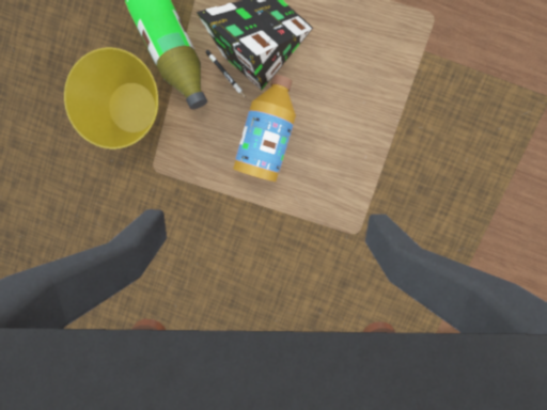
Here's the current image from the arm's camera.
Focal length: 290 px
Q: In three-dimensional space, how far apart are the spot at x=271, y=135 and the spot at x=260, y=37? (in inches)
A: 4.9 inches
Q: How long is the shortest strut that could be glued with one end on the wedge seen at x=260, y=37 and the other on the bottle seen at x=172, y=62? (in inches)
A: 1.3 inches
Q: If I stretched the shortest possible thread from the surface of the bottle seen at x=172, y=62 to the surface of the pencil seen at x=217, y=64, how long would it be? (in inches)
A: 0.7 inches
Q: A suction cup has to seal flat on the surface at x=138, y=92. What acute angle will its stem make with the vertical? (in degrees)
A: 1 degree
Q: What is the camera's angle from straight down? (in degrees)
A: 7 degrees
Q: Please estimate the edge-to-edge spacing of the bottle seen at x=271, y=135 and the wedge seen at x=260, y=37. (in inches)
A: 0.3 inches
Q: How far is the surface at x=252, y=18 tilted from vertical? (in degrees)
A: 43 degrees
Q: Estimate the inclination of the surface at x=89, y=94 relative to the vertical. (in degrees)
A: 28 degrees
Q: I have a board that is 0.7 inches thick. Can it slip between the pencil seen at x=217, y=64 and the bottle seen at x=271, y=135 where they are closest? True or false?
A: true
